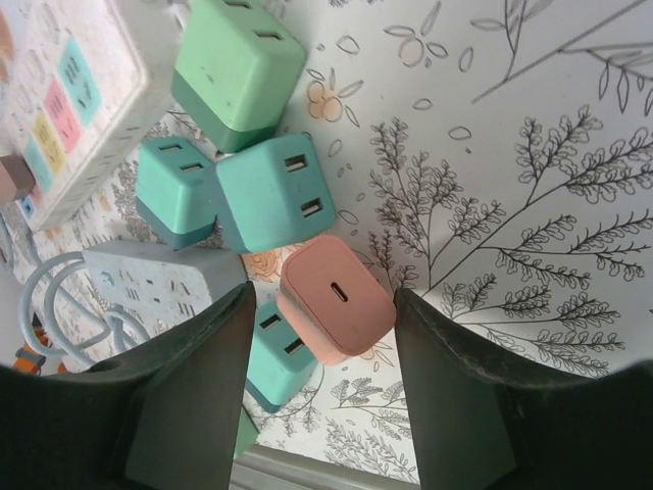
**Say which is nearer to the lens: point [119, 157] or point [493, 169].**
point [493, 169]

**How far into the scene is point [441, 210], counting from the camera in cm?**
roughly 13.7 cm

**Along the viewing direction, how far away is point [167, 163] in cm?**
roughly 19.4 cm

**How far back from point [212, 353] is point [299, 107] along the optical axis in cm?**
roughly 6.4 cm

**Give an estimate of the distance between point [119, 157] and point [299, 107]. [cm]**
roughly 15.5 cm

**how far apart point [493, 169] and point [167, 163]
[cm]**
roughly 14.8 cm

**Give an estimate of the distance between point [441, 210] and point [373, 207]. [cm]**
roughly 2.7 cm

